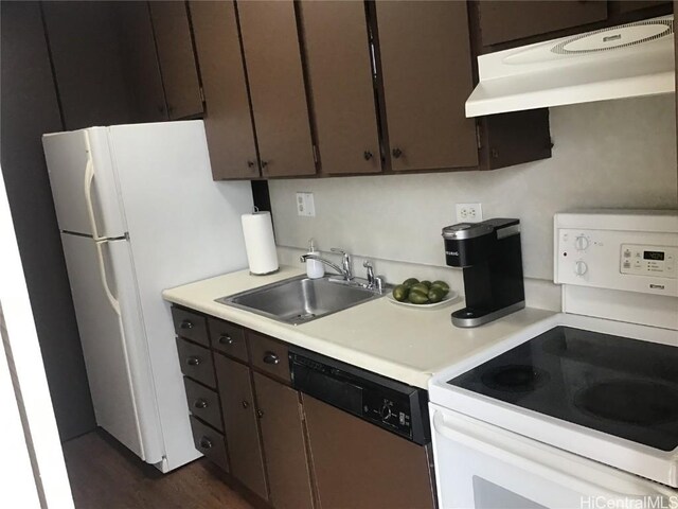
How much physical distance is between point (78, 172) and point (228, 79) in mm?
867

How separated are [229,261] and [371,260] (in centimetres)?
86

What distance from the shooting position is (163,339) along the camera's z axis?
9.43 ft

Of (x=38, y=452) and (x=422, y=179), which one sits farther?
(x=422, y=179)

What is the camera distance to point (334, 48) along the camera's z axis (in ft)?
6.63

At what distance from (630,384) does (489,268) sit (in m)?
0.55

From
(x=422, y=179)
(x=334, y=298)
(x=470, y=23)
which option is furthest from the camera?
(x=334, y=298)

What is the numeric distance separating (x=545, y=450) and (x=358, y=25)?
133 centimetres

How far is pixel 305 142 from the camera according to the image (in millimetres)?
2258

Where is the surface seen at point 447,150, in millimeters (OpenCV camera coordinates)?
(311, -299, 1749)

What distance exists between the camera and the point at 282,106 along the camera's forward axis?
2324mm

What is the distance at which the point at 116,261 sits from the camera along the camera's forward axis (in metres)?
2.74

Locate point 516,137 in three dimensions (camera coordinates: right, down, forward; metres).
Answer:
(0.50, -0.33, 1.72)

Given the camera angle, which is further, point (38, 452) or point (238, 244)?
point (238, 244)

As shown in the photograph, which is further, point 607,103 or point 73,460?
point 73,460

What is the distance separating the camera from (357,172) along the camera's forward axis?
6.84ft

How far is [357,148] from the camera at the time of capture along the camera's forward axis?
2.04 metres

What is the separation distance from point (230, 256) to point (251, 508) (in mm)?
1188

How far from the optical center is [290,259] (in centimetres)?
308

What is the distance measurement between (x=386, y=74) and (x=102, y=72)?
2.19 meters

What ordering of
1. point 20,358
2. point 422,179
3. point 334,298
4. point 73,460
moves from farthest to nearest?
1. point 73,460
2. point 334,298
3. point 422,179
4. point 20,358

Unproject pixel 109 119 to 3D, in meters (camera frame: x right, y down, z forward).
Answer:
(-1.30, -0.76, 3.46)

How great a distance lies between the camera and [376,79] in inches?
75.3
